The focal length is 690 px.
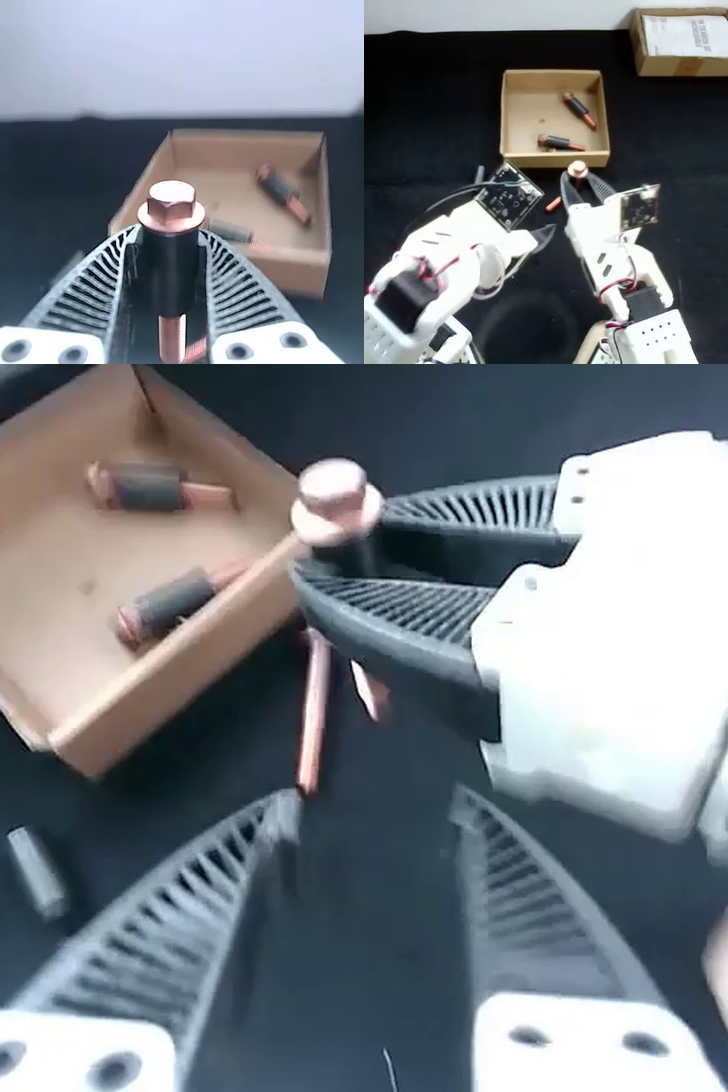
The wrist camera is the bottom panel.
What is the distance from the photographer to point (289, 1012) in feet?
0.85

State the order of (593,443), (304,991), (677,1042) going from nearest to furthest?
(677,1042) → (304,991) → (593,443)

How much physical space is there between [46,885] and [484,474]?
0.30m

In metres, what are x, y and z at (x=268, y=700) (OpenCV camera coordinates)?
(-0.046, -0.013, 0.324)

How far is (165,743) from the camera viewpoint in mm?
315

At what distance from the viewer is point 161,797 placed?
0.992ft

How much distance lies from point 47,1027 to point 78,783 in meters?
0.25

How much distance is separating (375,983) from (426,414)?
12.81 inches

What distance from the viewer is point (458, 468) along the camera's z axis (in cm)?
39.3

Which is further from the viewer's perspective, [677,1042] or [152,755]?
[152,755]

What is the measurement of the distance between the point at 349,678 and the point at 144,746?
100mm

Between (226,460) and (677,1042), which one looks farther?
(226,460)

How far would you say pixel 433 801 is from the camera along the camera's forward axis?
0.30 m

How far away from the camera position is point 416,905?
277mm

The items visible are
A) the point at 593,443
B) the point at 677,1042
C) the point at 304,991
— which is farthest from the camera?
the point at 593,443

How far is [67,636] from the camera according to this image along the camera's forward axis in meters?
0.33

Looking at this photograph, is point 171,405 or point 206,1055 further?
point 171,405

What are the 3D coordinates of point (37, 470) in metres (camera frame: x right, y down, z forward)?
(-0.164, -0.129, 0.344)

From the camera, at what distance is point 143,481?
0.36m

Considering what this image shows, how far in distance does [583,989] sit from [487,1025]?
14 mm

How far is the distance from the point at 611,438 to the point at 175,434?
9.74 inches

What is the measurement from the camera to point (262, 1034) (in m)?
0.26

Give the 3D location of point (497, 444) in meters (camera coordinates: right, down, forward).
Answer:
(0.078, -0.164, 0.401)
